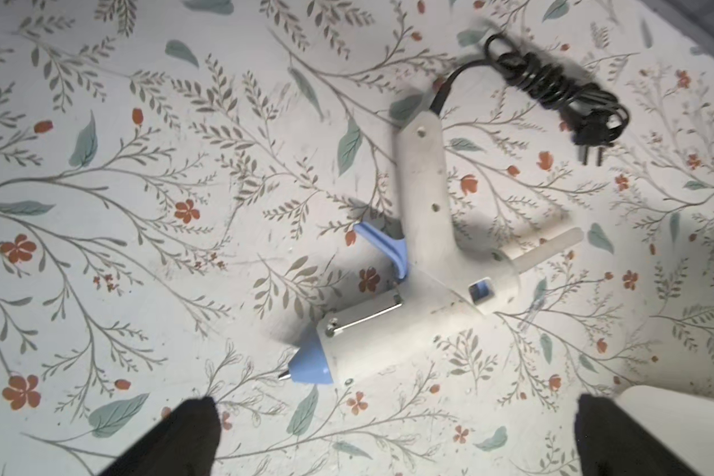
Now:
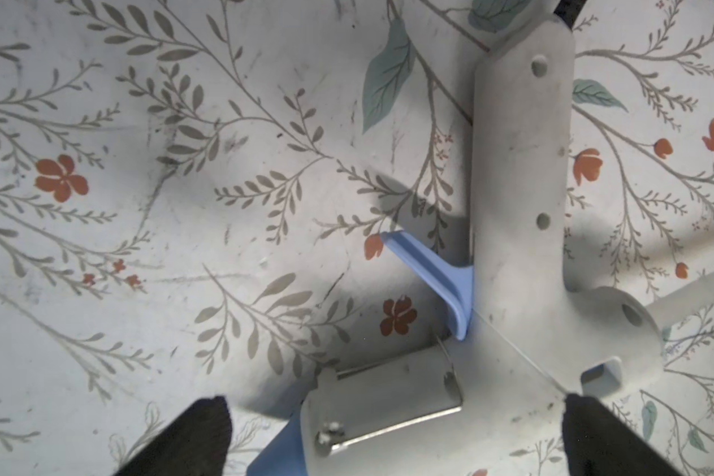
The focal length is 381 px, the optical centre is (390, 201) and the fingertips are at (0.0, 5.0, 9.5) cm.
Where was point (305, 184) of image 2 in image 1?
[310, 206]
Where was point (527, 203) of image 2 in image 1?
[425, 198]
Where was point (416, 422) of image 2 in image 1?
[378, 314]
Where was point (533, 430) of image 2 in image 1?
[445, 318]
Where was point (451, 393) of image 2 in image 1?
[397, 304]
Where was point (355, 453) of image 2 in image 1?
[347, 333]
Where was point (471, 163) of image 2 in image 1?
[400, 187]
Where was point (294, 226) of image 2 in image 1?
[305, 229]
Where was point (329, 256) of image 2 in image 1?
[325, 245]
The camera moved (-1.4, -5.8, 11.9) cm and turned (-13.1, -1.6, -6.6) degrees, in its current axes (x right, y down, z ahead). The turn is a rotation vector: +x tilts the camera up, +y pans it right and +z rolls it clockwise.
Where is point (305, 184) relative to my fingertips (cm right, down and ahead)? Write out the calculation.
Match in image 1: (310, 206)
Lens distortion: small
Corrected for the turn = (310, 206) rotated by (13.1, 1.6, 6.6) degrees = (324, 109)
Shift in y = 109 - 184 = -75 px
Pixels from centre = 109 - 201 = -92 px
Depth = (focal length × move down - pixels from centre × move ahead) / shift = (381 × (-5.8) - (-92) × 11.9) / (-75) = (-2209.8 - (-1094.8)) / (-75) = -1115 / (-75) = 14.9 cm
Right of the camera = (x - centre x) × depth / focal length = (305 - 390) × 14.9 / 381 = -3.3 cm
Down from the camera = (y - centre y) × depth / focal length = (184 - 201) × 14.9 / 381 = -0.7 cm
Offset = (right, down, depth) - fingertips = (-3.3, -0.7, 14.9) - (0.0, 5.0, 9.5) = (-3.3, -5.7, 5.4) cm
Is that point where the fingertips would close? no
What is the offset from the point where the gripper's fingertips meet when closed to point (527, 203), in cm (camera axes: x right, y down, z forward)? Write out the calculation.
Match in image 1: (425, 198)
Lens distortion: small
Corrected for the turn = (425, 198) rotated by (13.1, 1.6, 6.6) degrees = (442, 114)
Shift in y = 114 - 203 = -89 px
Pixels from centre = 114 - 201 = -87 px
Depth = (focal length × move down - pixels from centre × move ahead) / shift = (381 × (-5.8) - (-87) × 11.9) / (-89) = (-2209.8 - (-1035.3)) / (-89) = -1174.5 / (-89) = 13.2 cm
Right of the camera = (x - centre x) × depth / focal length = (527 - 390) × 13.2 / 381 = 4.7 cm
Down from the camera = (y - centre y) × depth / focal length = (203 - 201) × 13.2 / 381 = 0.1 cm
Offset = (right, down, depth) - fingertips = (4.7, 0.1, 13.2) - (0.0, 5.0, 9.5) = (4.7, -4.9, 3.7) cm
Is that point where the fingertips would close? no
